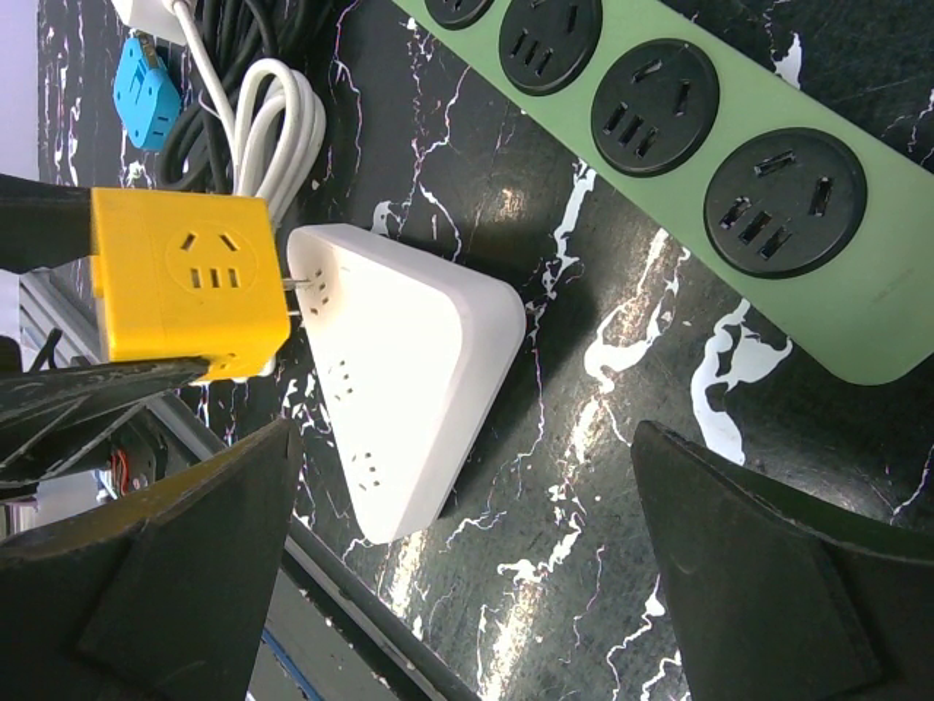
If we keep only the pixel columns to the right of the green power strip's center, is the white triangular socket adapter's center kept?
No.
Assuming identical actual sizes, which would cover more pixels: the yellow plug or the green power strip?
The green power strip.
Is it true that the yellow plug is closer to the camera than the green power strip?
No.
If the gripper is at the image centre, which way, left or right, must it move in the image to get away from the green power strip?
Left.
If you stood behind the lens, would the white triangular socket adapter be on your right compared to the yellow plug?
Yes.
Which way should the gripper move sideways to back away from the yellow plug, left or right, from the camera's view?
Right.
